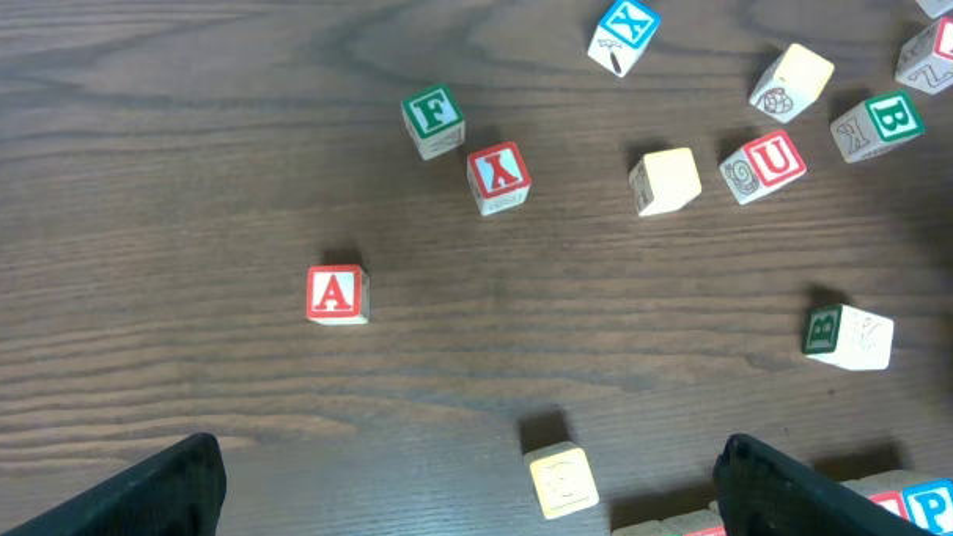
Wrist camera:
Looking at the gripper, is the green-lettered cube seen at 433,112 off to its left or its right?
Left
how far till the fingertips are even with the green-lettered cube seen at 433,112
25.5 cm
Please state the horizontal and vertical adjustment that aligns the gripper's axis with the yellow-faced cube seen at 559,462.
5.0 cm right and 13.4 cm down
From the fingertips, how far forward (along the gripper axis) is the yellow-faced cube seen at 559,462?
13.2 cm
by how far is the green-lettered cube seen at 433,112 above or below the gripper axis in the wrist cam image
2.9 cm up
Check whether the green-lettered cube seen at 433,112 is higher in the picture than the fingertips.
Yes
